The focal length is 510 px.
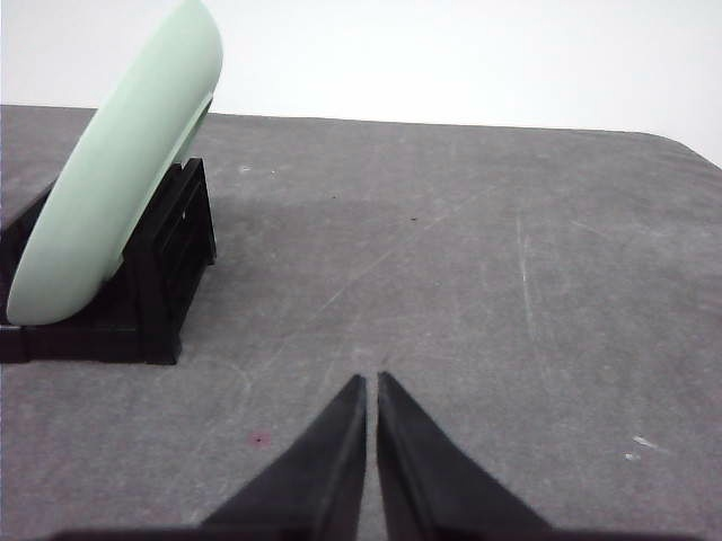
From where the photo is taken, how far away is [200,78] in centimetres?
24.0

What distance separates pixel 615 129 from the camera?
2.287 ft

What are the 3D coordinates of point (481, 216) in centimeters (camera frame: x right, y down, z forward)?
(10.0, -4.7, 46.3)

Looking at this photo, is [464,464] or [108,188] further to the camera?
[108,188]

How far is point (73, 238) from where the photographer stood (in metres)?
0.21

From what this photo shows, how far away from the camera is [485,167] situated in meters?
0.57

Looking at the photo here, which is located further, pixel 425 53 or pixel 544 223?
pixel 425 53

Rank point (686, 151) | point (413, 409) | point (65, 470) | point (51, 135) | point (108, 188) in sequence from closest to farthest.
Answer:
point (413, 409)
point (108, 188)
point (65, 470)
point (51, 135)
point (686, 151)

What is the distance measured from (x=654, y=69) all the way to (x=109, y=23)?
0.68 metres

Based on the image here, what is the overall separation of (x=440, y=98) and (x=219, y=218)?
373 millimetres

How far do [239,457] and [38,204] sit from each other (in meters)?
0.18

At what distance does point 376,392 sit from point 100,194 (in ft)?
0.51

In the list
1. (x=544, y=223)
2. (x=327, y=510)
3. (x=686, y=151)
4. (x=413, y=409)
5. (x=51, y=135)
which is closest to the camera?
(x=327, y=510)

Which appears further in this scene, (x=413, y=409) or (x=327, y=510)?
(x=413, y=409)

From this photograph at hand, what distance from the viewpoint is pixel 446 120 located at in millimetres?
689

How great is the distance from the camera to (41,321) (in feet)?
0.81

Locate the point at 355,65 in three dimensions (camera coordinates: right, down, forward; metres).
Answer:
(-0.019, -0.261, 0.655)

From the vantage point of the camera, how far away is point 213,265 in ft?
1.23

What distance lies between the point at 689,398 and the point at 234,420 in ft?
0.82

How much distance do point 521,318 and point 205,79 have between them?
0.24 metres

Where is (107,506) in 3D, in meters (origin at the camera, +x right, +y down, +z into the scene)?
(-0.111, 0.101, 0.217)

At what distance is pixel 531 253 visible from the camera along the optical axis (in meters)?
0.41

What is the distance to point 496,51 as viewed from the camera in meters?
0.65
